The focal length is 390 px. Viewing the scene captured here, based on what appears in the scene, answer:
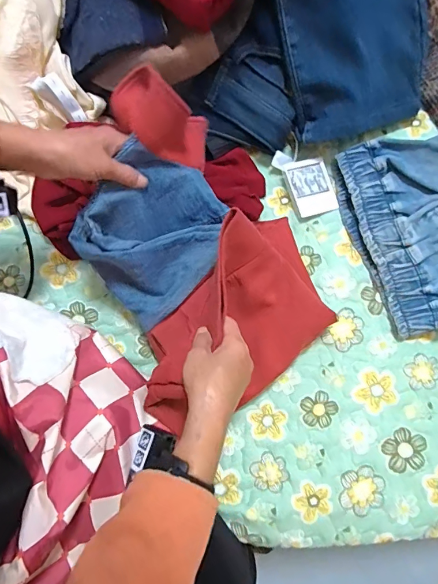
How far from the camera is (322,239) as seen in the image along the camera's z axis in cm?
54.8

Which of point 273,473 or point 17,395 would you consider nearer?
point 17,395

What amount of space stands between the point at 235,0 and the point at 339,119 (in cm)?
19.2

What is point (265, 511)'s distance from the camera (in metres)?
0.480

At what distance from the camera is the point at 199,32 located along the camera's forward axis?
1.434 ft

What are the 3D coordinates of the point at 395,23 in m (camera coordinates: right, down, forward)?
(0.226, -0.346, 0.505)

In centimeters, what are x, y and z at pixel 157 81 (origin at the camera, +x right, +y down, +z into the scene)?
(-6.4, -21.7, 39.2)

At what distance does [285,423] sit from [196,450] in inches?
8.04

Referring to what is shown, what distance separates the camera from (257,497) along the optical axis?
1.587ft

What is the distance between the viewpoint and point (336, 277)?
0.537 meters

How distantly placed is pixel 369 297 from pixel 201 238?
239 millimetres

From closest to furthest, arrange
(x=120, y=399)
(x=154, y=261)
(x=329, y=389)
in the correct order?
1. (x=120, y=399)
2. (x=154, y=261)
3. (x=329, y=389)

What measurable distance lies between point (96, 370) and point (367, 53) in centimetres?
51.2

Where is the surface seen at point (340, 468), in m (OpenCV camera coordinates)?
(0.145, 0.212, 0.494)

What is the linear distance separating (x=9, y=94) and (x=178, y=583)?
0.548 metres

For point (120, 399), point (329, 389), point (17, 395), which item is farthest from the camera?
point (329, 389)

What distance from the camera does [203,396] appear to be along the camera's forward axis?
1.155 ft

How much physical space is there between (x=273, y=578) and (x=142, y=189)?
0.971m

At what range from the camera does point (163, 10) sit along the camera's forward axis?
16.66 inches

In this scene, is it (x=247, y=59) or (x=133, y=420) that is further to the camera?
(x=247, y=59)

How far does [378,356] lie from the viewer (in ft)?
1.717

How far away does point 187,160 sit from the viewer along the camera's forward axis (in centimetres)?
46.4

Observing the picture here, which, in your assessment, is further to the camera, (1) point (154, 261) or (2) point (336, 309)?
(2) point (336, 309)
